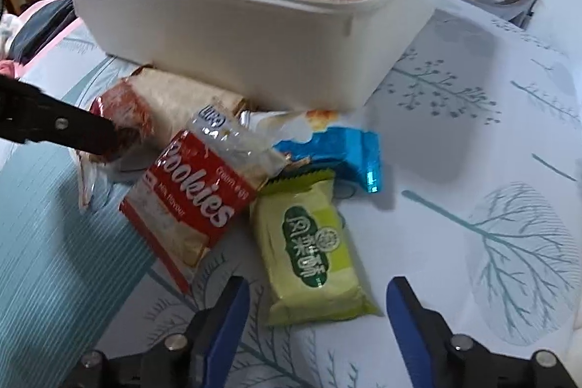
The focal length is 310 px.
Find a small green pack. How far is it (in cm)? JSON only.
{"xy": [298, 232], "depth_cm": 13.2}
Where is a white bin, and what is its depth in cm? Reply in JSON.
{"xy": [290, 52], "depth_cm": 12.6}
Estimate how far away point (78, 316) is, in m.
0.122
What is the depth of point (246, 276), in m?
0.138
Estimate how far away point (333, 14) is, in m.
0.099
